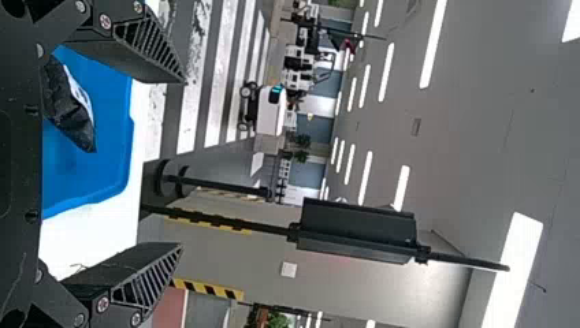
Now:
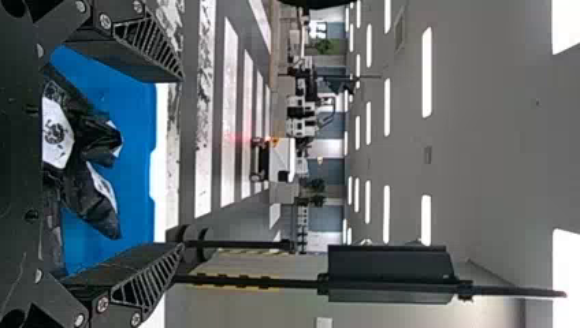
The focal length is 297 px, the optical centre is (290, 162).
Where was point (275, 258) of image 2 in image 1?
[252, 204]
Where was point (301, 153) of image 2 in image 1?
[292, 106]
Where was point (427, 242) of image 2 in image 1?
[398, 208]
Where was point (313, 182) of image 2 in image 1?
[300, 137]
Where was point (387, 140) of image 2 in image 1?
[380, 106]
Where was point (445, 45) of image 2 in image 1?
[457, 16]
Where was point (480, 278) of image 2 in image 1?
[438, 246]
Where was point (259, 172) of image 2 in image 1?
[247, 120]
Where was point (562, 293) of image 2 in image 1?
[507, 267]
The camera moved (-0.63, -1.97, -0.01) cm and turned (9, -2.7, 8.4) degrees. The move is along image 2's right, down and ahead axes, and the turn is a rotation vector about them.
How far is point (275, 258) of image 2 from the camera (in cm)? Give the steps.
Match in image 1: (252, 204)
Lens distortion: small
Without the rotation = (252, 204) rotated by (-9, 2.7, -8.4) degrees = (275, 257)
Shift in y = 257 - 258 = -1 px, too small to triangulate
Depth by eye ≈ 295.5 cm
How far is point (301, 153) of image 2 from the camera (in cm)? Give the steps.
Match in image 1: (292, 106)
Lens distortion: small
Without the rotation = (292, 106) rotated by (-9, 2.7, -8.4) degrees = (301, 152)
Shift in y = 152 - 153 = -1 px, too small to triangulate
Depth by eye ≈ 1032.1 cm
